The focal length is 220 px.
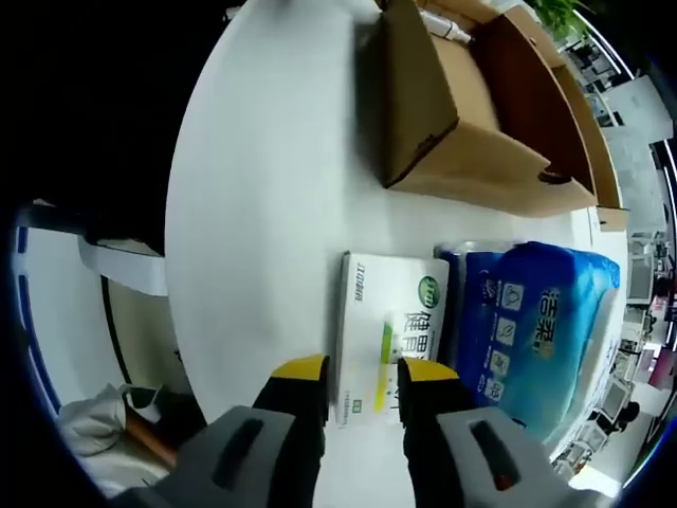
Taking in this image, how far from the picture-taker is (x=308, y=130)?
145 mm

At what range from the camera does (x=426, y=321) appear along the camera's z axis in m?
0.125

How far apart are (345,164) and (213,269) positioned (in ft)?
0.391

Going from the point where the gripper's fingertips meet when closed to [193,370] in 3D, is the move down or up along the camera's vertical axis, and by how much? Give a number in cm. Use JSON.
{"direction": "down", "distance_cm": 3.4}

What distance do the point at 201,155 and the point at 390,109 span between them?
151 mm

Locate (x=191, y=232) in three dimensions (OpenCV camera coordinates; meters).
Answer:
(-0.117, -0.019, 0.129)

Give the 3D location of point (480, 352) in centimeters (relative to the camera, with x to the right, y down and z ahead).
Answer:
(7.3, 5.5, 10.6)

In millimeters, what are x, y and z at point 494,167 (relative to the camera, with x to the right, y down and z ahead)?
(74, -48, 93)

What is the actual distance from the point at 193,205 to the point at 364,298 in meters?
0.139

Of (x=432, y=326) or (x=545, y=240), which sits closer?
(x=432, y=326)

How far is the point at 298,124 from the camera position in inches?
5.64

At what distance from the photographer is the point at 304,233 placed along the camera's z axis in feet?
0.472

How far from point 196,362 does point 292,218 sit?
0.136 meters

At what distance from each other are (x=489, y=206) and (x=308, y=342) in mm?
182

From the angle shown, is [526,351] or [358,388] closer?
[526,351]

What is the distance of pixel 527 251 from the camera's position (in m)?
0.079

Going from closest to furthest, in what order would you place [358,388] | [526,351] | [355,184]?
[526,351], [358,388], [355,184]

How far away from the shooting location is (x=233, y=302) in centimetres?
13.5

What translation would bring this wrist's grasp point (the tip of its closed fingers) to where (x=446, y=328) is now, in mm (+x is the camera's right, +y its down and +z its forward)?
(56, -4, 20)

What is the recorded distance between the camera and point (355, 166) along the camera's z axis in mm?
150

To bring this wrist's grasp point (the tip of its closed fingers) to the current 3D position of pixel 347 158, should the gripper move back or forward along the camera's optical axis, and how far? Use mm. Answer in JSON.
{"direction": "forward", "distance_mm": 22}

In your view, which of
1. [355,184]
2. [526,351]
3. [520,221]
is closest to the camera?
[526,351]

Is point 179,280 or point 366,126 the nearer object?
point 179,280

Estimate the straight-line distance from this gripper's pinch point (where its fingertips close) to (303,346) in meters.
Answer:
0.049

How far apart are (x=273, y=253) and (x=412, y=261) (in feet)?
0.288

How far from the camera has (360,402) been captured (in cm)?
11.8

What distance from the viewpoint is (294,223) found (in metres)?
0.143
